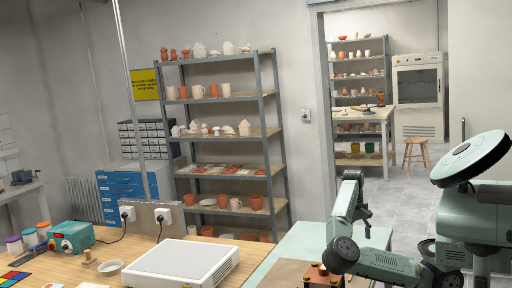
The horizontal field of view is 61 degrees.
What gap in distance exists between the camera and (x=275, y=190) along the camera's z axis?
12.703 ft

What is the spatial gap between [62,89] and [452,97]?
12.513 ft

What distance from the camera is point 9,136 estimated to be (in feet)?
14.311

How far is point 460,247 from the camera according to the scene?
128.3 centimetres

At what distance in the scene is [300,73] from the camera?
3.516 meters

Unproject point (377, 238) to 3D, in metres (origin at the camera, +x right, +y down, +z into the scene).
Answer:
(0.596, 0.463, 2.141)

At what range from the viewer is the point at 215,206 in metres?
3.827

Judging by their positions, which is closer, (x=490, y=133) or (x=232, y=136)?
(x=490, y=133)

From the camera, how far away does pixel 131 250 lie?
231.3 cm

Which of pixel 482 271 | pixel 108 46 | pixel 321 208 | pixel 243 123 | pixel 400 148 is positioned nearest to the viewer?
pixel 482 271

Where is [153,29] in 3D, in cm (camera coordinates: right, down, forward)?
(-94.0, -105.0, 400.5)

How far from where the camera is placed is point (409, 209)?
4613mm

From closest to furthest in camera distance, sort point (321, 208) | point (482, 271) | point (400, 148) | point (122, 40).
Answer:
point (482, 271), point (122, 40), point (321, 208), point (400, 148)

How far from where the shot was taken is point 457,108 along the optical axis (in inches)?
119.73

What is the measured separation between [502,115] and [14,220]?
4.392 meters

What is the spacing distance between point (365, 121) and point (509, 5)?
9.133ft

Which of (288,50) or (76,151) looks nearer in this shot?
(288,50)

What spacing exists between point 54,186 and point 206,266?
11.815 ft

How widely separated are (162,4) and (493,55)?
269.2 cm

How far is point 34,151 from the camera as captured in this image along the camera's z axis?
462.1cm

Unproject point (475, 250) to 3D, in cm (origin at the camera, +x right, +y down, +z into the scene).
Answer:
(59.8, 29.0, 118.9)

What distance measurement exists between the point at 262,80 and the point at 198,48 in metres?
0.597
